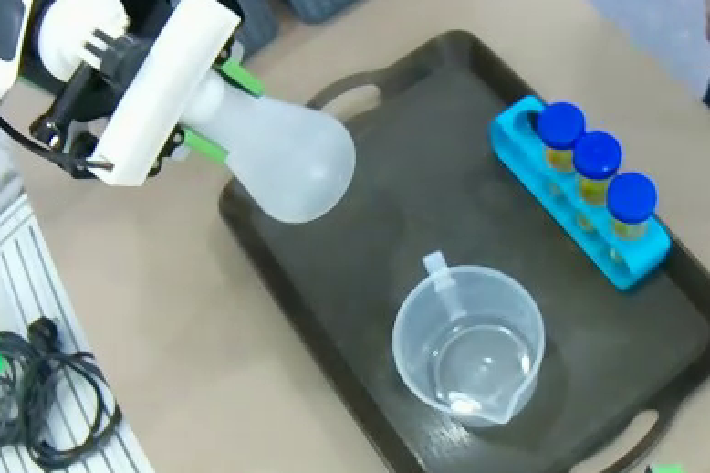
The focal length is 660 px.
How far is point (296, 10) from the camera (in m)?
0.638
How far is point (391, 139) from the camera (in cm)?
59.5
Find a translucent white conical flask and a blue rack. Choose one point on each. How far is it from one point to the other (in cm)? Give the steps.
Translucent white conical flask: pixel (291, 152), depth: about 41.0 cm
Blue rack: pixel (626, 262), depth: about 47.6 cm
Gap in the image plane: about 24.1 cm
Depth gap = 47.6 - 41.0 = 6.6 cm
Distance = sqrt(gap in the image plane^2 + depth gap^2) = sqrt(24.1^2 + 6.6^2) = 25.0 cm
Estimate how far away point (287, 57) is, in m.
0.649
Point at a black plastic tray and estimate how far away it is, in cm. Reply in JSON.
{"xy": [630, 353], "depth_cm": 50.9}
